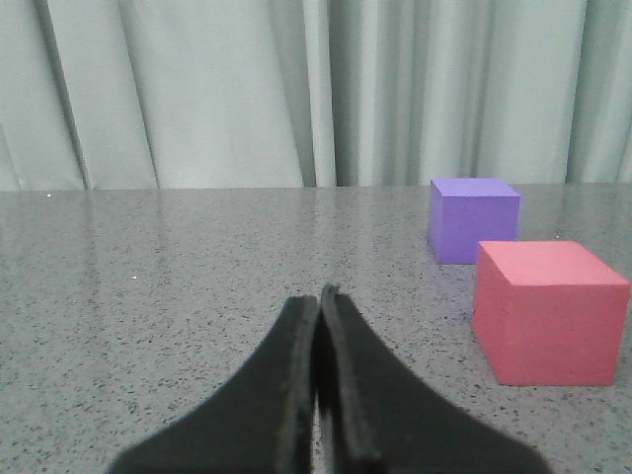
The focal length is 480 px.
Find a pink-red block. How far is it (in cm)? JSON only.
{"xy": [551, 303], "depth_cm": 24.0}
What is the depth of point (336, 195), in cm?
61.6
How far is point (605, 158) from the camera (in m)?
0.643
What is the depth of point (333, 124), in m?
0.650
